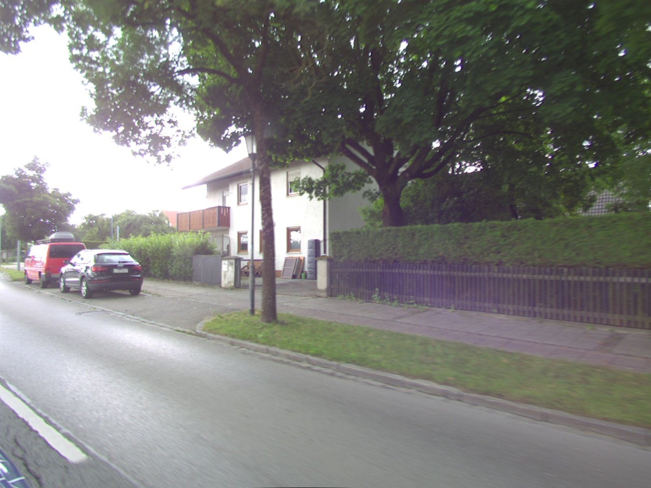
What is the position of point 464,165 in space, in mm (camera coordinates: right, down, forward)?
(4853, -2681, 14486)

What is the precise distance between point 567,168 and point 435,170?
13.4 ft

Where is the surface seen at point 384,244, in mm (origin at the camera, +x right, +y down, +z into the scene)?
(1549, 9, 10852)

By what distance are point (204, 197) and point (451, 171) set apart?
1787 centimetres

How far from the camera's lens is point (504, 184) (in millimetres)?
14643

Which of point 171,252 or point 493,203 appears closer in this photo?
point 493,203

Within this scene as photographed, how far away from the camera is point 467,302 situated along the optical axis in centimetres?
923

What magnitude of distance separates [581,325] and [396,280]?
4.08 metres

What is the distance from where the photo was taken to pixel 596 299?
7.69 m

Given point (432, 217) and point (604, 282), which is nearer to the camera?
point (604, 282)

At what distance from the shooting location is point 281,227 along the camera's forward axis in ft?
67.5

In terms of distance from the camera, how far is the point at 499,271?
30.4ft

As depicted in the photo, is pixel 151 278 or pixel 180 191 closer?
pixel 151 278

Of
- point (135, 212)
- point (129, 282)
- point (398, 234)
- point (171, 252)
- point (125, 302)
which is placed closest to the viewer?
point (398, 234)

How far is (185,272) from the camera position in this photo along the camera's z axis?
1825 cm

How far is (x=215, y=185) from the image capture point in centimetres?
2645

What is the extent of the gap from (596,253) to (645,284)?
33.3 inches

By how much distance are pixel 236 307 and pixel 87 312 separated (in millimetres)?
3858

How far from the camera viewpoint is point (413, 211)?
15832 millimetres

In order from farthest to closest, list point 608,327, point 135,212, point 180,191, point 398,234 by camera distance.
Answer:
point 135,212 > point 180,191 > point 398,234 > point 608,327

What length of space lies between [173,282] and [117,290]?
6.71 meters

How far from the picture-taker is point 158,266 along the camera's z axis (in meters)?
19.8

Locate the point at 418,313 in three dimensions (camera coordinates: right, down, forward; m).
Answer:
(2.15, 1.57, 9.52)
